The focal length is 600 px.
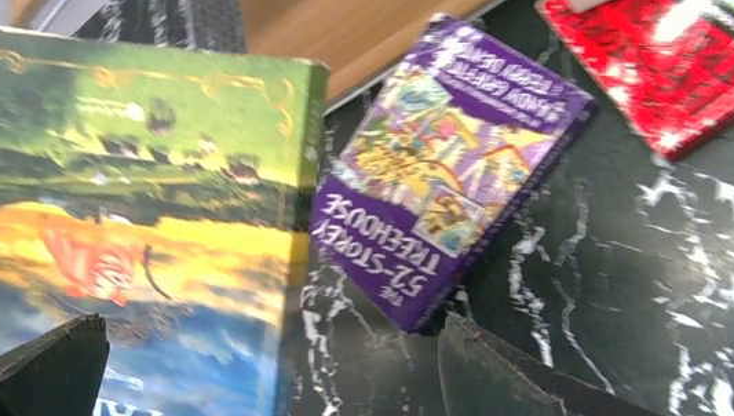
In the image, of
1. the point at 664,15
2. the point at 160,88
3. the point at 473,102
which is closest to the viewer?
the point at 160,88

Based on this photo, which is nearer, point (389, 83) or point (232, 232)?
point (232, 232)

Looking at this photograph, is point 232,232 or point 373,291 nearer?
point 232,232

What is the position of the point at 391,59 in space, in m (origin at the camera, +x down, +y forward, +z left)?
(-0.117, 0.493, -0.018)

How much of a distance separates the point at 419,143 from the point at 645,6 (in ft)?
0.519

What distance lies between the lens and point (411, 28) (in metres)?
0.487

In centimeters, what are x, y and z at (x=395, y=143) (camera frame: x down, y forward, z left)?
(-4.7, 45.5, -2.0)

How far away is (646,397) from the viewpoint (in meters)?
0.353

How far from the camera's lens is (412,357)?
444mm

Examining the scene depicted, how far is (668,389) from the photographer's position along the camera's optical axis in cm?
34.8

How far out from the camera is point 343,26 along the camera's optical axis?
0.530m

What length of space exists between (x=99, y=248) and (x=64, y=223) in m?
0.016

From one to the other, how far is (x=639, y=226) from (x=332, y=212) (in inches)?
8.41

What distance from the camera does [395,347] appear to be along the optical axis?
45.3 cm

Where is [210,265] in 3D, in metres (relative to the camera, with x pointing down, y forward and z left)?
(0.020, 0.201, 0.054)

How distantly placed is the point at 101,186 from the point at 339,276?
0.307 m

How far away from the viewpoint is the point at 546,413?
88 mm

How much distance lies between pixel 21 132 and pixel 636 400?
13.69 inches

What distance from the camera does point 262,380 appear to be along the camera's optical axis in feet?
0.672

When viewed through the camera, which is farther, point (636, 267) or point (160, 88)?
point (636, 267)

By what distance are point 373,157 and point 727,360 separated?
0.257m

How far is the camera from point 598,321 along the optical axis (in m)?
0.377

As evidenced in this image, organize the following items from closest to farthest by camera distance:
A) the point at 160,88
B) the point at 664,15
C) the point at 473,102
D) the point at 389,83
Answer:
the point at 160,88 < the point at 664,15 < the point at 473,102 < the point at 389,83
